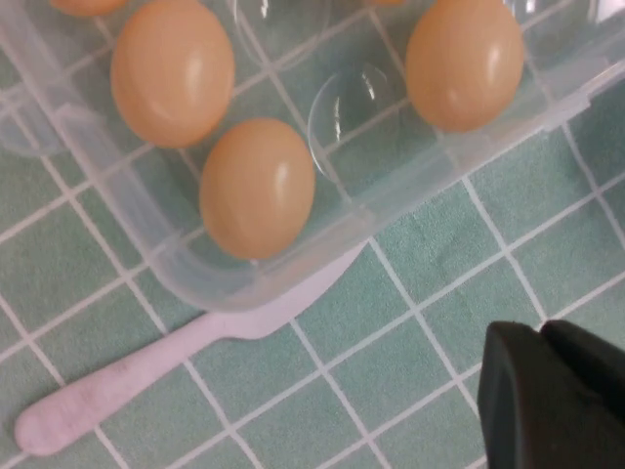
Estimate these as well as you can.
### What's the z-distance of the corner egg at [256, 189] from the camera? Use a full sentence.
The estimated depth of the corner egg at [256, 189] from the camera is 20.4 centimeters.

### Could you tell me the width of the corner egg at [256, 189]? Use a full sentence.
The physical width of the corner egg at [256, 189] comes out to 4.1 centimeters.

